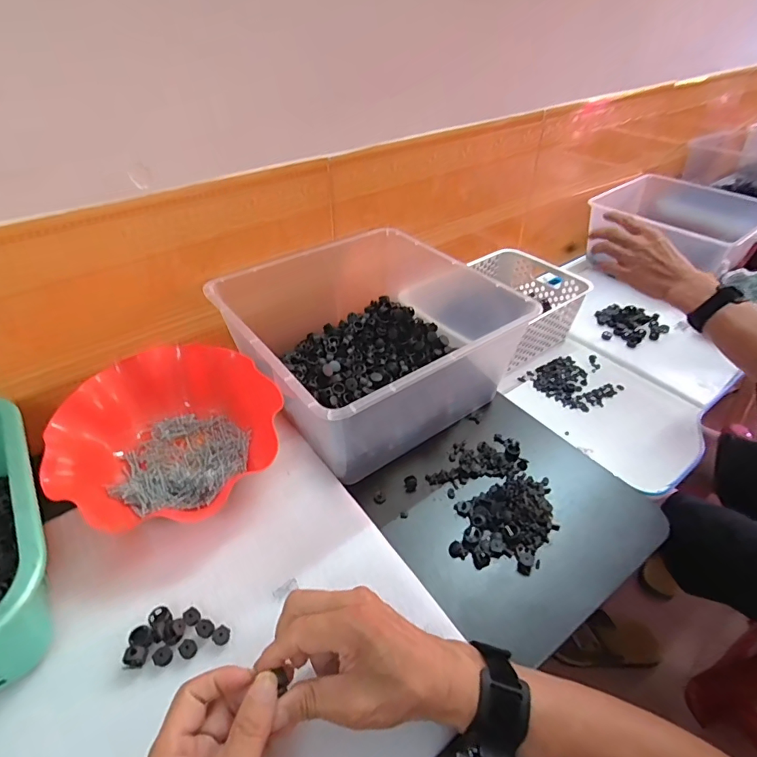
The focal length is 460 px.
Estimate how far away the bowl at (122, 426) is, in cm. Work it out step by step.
Endpoints: (43, 439), (277, 439)
Real size ≈ 25.4 cm
Apparent size = 277 - 43 = 234 px
Depth = focal length * real size / apparent size = 460 * 25.4 / 234 = 49.9 cm
